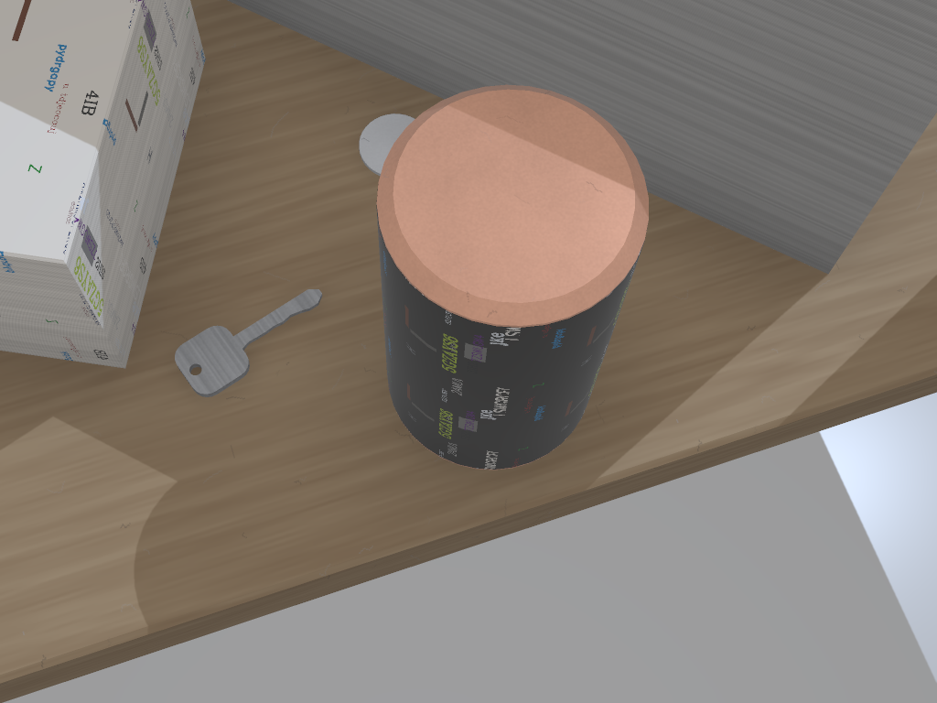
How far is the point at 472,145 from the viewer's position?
316mm

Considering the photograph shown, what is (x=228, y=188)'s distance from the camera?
1.467 feet

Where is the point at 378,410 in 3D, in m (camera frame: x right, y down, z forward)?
(-0.029, 0.019, 0.419)

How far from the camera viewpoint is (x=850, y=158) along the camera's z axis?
0.384 meters

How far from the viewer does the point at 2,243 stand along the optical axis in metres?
0.350

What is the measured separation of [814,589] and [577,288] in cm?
88.7

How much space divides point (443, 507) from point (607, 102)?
13.9cm

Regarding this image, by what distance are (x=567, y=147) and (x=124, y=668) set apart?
874 mm

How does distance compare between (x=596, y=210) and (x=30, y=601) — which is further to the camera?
(x=30, y=601)

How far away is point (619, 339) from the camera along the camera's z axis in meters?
0.431

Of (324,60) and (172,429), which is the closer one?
(172,429)

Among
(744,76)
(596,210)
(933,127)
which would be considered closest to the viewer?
(596,210)

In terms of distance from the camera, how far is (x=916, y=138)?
363 millimetres

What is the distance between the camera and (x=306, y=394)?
0.420m

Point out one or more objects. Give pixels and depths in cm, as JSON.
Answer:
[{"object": "key", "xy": [229, 349], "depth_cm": 42.2}]

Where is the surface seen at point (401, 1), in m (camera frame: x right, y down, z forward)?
(-0.022, -0.114, 0.424)

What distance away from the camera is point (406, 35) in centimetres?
44.0

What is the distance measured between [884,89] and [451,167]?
4.94 inches
